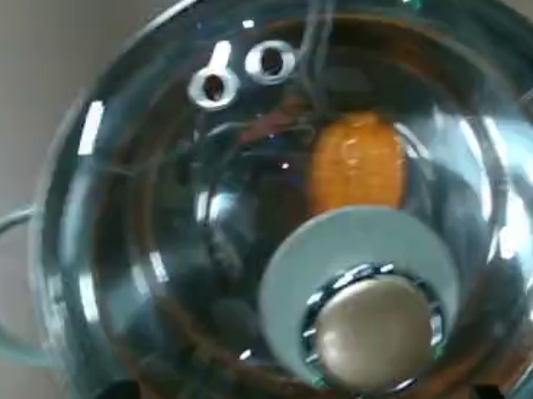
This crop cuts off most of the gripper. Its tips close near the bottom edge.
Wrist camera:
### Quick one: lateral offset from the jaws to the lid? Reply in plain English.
Measured sideways from the fingers, the position of the lid is 6.1 centimetres right.

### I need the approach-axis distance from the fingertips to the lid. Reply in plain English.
Moving straight along its axis, the tool tip reaches the level of the lid after 14.0 centimetres.

